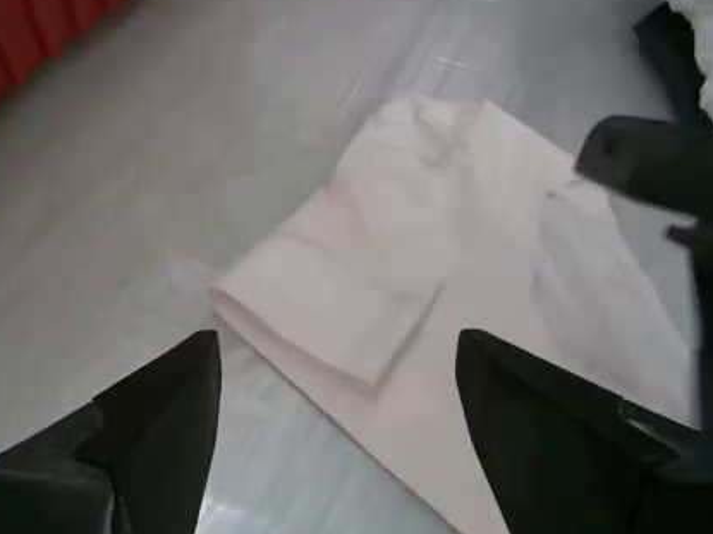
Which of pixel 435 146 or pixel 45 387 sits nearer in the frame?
pixel 45 387

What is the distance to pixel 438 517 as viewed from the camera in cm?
23.7

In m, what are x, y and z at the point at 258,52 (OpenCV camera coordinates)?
(-0.074, -0.160, 0.407)

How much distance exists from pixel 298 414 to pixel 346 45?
0.291m

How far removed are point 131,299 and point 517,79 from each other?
1.031 feet

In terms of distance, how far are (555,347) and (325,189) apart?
0.152m

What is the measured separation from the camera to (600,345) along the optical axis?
297 millimetres

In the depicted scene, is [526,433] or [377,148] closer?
[526,433]

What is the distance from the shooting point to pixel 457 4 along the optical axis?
1.558ft

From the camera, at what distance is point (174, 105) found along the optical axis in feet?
1.188

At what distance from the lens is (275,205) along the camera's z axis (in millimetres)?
323

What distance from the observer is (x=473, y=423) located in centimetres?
10.2

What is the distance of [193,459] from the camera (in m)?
0.085

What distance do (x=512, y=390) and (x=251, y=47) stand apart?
384mm

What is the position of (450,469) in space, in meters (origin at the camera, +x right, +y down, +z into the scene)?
(0.040, 0.088, 0.249)

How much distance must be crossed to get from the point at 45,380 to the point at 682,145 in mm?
259

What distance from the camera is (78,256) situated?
283 mm

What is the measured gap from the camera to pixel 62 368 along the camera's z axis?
0.247 metres

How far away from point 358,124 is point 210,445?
305 mm

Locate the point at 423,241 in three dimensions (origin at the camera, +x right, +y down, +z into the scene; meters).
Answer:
(0.036, -0.015, 0.321)

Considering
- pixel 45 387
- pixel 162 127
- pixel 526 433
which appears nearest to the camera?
pixel 526 433

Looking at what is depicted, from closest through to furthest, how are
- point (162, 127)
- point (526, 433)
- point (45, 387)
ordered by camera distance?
point (526, 433) < point (45, 387) < point (162, 127)
